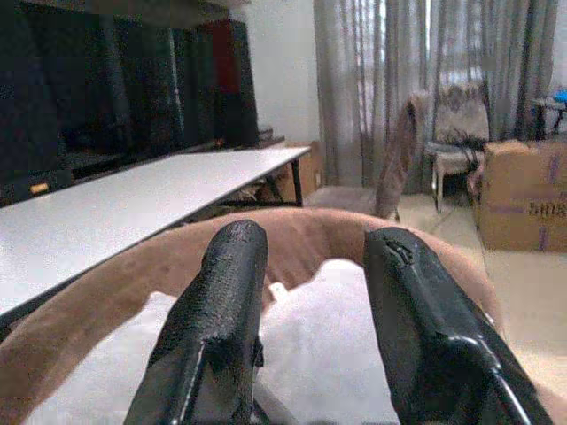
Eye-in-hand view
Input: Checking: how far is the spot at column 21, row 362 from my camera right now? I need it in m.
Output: 0.412 metres
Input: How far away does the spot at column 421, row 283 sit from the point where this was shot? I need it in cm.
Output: 7.0 centimetres
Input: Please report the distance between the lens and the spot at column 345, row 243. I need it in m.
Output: 0.681 metres
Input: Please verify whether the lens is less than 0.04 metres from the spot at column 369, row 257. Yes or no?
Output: no
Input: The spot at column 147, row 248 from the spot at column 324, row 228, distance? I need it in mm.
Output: 320 millimetres
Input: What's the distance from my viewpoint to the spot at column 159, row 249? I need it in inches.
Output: 23.4 inches
